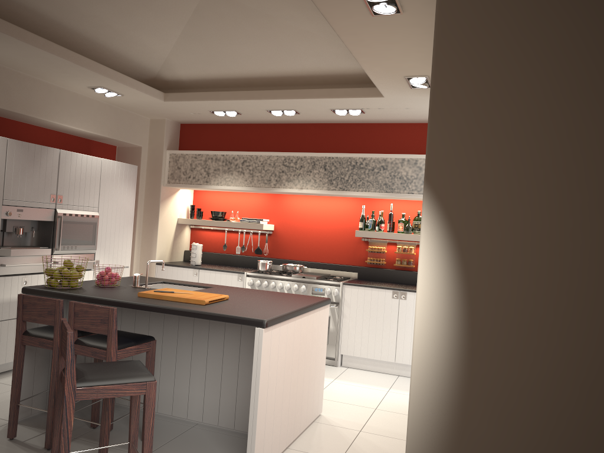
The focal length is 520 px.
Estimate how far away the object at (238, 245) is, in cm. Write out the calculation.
Opposite edges: (239, 230), (239, 254)
Actual span: about 35.8 cm
Span in pixels = 254 - 230 = 24 px
Distance = focal length * actual span / span in pixels = 520 * 35.8 / 24 = 775.7 cm
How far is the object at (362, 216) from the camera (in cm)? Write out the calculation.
Opposite edges: (364, 205), (360, 230)
Actual span: about 33.4 cm
Span in pixels = sqrt((364 - 360)^2 + (230 - 205)^2) = 25 px
Distance = focal length * actual span / span in pixels = 520 * 33.4 / 25 = 694.7 cm
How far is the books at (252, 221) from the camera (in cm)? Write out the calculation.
Opposite edges: (240, 219), (268, 222)
Actual span: about 39.4 cm
Span in pixels = sqrt((268 - 240)^2 + (222 - 219)^2) = 28 px
Distance = focal length * actual span / span in pixels = 520 * 39.4 / 28 = 731.7 cm
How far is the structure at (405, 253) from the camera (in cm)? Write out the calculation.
Opposite edges: (406, 241), (403, 267)
Actual span: about 33.8 cm
Span in pixels = sqrt((406 - 403)^2 + (267 - 241)^2) = 26 px
Distance = focal length * actual span / span in pixels = 520 * 33.8 / 26 = 676.0 cm
